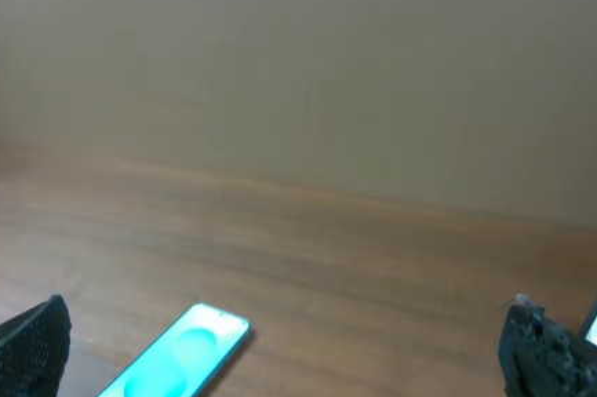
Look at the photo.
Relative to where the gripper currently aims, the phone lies 10.1 centimeters left and 24.1 centimeters down.
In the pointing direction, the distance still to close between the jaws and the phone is 18.2 centimeters.
